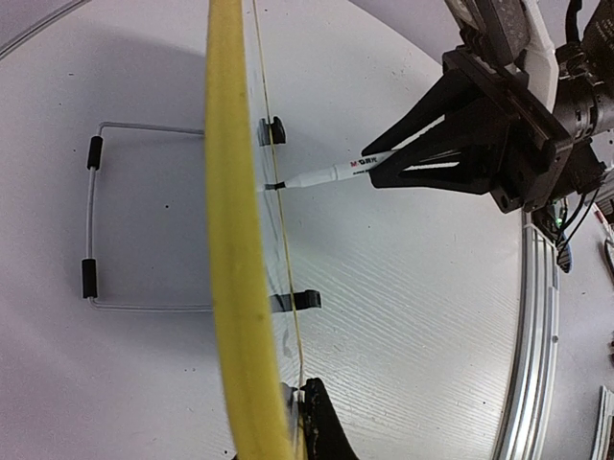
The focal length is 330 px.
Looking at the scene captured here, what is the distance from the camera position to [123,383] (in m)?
0.182

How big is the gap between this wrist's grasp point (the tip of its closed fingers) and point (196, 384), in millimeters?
143

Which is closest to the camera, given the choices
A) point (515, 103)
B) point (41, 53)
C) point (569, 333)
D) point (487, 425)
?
point (515, 103)

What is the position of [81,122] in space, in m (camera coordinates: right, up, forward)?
(-0.195, 0.091, 0.238)

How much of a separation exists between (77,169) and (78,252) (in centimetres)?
7.2

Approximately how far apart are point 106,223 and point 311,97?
0.254 meters

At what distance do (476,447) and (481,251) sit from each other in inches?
9.31

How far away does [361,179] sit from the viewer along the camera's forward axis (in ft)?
1.085

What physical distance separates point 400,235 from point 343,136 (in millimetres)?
122

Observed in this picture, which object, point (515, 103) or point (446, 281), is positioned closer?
point (515, 103)

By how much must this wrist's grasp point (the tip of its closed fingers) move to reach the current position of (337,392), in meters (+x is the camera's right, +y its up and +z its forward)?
(0.030, -0.083, 0.144)

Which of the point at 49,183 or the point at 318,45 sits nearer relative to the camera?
the point at 49,183

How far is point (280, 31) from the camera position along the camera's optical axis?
1.266ft

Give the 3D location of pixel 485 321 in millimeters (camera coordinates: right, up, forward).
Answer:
(219, -114, 329)

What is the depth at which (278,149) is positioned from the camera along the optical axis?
12.04 inches

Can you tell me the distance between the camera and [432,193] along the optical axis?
369mm

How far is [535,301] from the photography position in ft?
1.212

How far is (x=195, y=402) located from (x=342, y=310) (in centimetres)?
13.9

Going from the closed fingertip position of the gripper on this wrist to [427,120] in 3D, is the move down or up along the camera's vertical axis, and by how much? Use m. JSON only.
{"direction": "up", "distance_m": 0.110}

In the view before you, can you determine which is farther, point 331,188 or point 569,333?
point 569,333

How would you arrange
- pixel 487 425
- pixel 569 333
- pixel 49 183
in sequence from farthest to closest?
pixel 569 333, pixel 487 425, pixel 49 183

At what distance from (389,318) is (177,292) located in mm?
185

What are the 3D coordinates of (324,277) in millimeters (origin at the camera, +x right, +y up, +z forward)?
(22, -45, 272)

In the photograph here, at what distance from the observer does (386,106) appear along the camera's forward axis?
1.316ft

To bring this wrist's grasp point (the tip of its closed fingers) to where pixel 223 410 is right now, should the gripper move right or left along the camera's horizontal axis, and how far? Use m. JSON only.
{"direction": "left", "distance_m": 0.054}

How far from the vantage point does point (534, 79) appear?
0.128 metres

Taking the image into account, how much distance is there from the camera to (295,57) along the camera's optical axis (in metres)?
0.372
